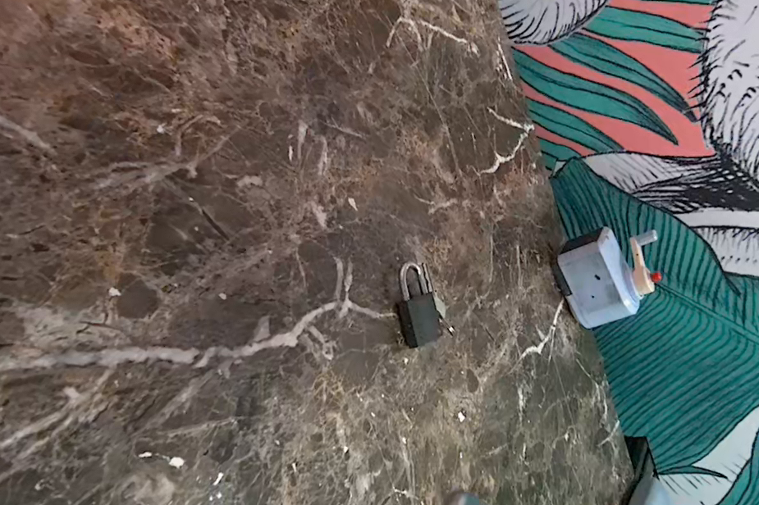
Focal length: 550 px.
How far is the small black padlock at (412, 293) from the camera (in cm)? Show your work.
Physical size ≈ 5.1 cm
Edges: (404, 264), (427, 343)
Size in pixels = √((427 - 404)² + (343 - 264)²) = 82 px
Distance = focal length · physical size / size in pixels = 550 · 5.1 / 82 = 34.2 cm
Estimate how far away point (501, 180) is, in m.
0.524
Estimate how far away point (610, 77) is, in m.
0.653
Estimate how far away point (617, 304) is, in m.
0.565
